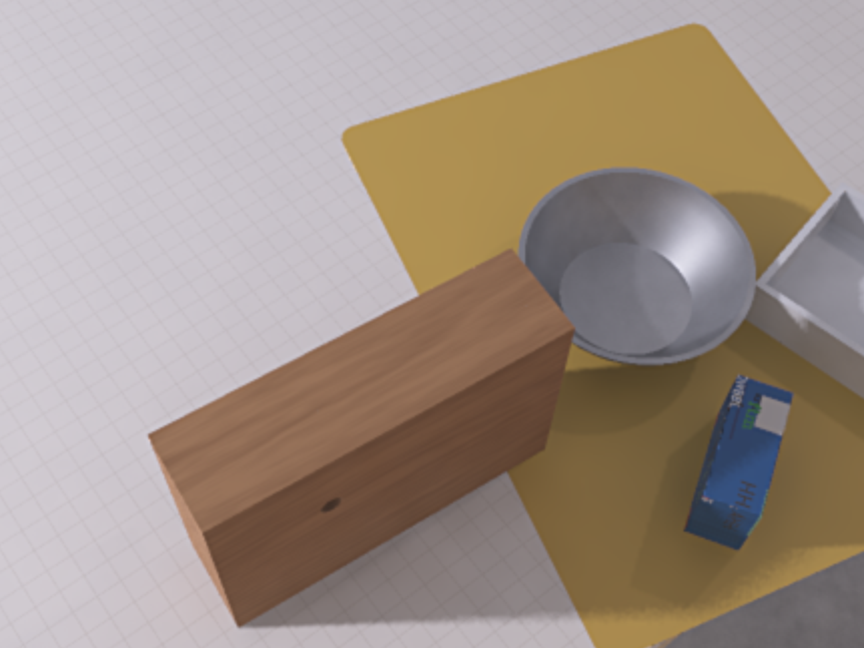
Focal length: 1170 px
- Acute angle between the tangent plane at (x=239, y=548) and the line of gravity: 0 deg
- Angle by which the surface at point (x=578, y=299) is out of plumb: 90 deg
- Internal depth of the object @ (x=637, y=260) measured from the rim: 1.6 inches
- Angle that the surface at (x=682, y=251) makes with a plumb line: 37 deg
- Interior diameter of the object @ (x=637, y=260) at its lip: 5.5 inches
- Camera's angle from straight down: 32 deg
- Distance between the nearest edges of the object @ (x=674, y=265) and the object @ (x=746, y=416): 0.9 inches
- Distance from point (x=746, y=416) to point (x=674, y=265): 5.7 inches
